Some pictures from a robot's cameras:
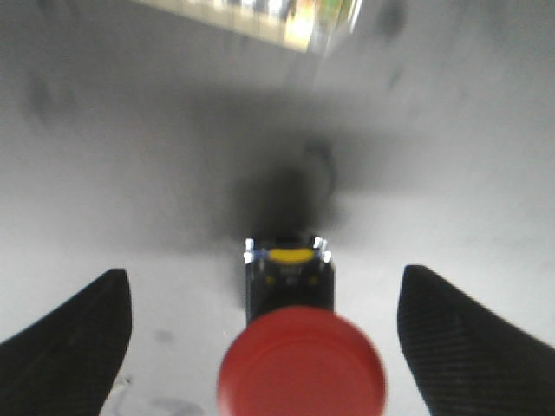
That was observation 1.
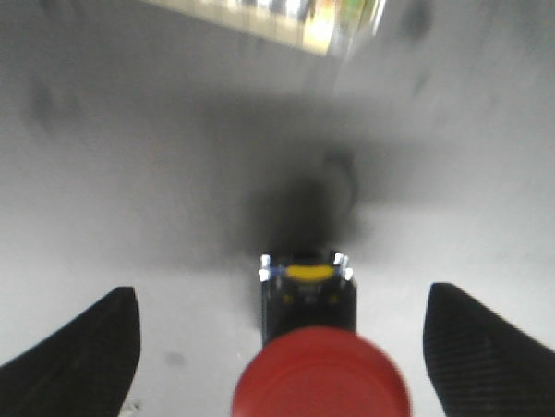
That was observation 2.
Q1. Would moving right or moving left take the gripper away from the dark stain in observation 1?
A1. left

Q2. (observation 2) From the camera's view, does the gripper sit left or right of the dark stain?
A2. left

